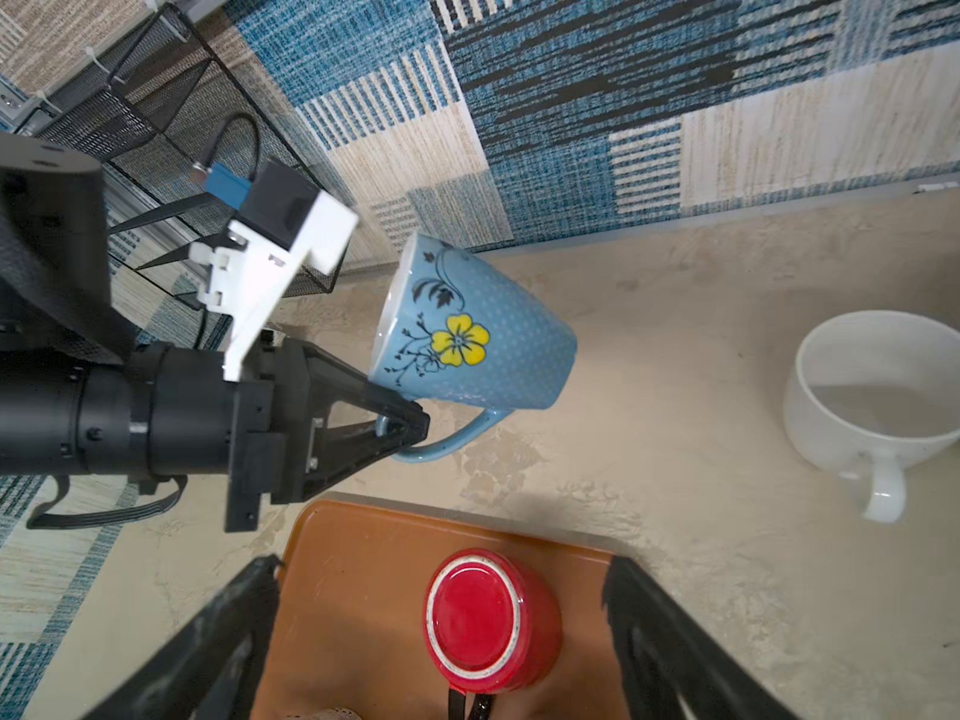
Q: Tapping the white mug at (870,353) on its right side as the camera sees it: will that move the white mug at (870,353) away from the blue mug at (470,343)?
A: No.
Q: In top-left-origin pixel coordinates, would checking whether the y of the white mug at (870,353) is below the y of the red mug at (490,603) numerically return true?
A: Yes.
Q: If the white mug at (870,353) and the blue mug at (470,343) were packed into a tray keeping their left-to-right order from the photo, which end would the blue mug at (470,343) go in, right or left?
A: Left.
